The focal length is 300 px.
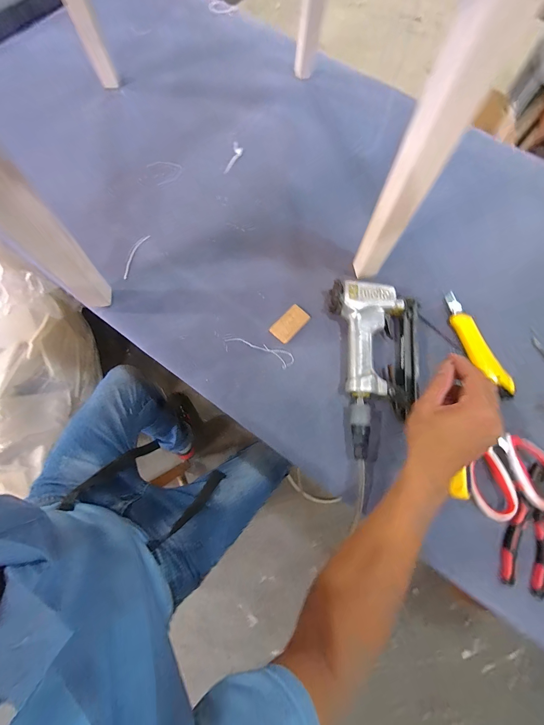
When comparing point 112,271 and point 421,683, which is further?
point 421,683

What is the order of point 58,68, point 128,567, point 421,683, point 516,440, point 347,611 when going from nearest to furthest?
1. point 347,611
2. point 128,567
3. point 516,440
4. point 58,68
5. point 421,683

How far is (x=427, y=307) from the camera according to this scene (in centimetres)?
48.3

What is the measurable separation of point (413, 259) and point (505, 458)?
332 millimetres

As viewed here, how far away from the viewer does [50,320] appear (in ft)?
2.80

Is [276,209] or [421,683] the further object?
[421,683]

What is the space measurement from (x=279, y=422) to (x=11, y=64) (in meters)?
0.93

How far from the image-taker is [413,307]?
459mm

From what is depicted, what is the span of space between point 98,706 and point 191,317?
15.76 inches

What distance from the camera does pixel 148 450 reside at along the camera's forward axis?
0.71 metres

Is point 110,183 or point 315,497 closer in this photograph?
point 110,183

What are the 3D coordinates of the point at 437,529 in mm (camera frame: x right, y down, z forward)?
(243, 244, 434)

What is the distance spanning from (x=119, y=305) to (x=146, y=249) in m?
0.11

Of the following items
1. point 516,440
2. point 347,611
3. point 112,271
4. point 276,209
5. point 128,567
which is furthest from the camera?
point 276,209

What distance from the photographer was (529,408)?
434 mm

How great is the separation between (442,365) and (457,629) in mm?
1318

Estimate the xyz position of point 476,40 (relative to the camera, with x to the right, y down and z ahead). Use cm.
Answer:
(15.3, -24.1, 22.2)

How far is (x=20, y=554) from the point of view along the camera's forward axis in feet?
0.80

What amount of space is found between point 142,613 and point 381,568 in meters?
0.24

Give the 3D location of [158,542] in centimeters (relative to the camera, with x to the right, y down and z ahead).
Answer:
(-20.0, 31.8, 52.4)

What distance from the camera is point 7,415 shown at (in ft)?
2.66

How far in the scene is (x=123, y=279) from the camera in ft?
1.59

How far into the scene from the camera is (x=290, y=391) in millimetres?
432
